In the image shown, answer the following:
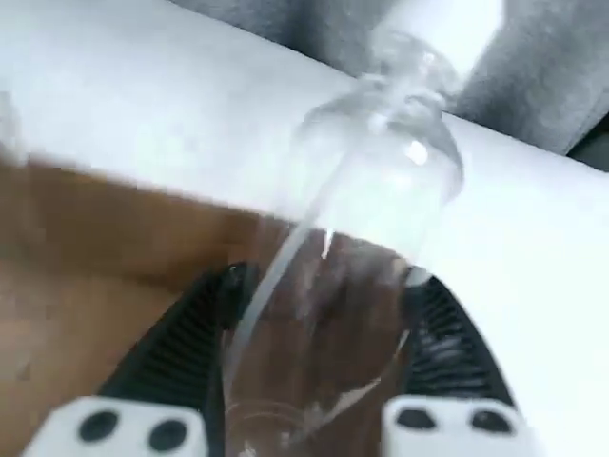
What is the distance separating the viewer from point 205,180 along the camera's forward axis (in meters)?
0.197

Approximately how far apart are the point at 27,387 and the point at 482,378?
130 millimetres

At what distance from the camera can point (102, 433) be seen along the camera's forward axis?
0.236ft

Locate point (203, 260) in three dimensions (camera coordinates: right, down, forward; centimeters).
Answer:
(-3.8, 1.1, 15.0)

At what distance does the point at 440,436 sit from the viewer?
7.2 cm

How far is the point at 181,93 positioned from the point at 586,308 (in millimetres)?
226

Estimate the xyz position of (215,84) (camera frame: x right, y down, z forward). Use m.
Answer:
(-0.053, -0.079, 0.235)

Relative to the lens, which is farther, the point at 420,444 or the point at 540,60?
the point at 540,60

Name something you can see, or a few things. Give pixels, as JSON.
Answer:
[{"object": "capped bottle", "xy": [376, 181]}]

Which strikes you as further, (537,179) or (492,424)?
(537,179)

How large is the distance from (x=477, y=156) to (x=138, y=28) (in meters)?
0.208

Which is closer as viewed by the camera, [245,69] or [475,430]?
[475,430]

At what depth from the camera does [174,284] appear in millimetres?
159

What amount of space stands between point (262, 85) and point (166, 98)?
54mm

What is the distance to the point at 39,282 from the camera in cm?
15.0

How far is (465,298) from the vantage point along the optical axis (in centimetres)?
18.9

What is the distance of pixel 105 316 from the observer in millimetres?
148

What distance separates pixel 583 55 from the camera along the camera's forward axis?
0.209 m
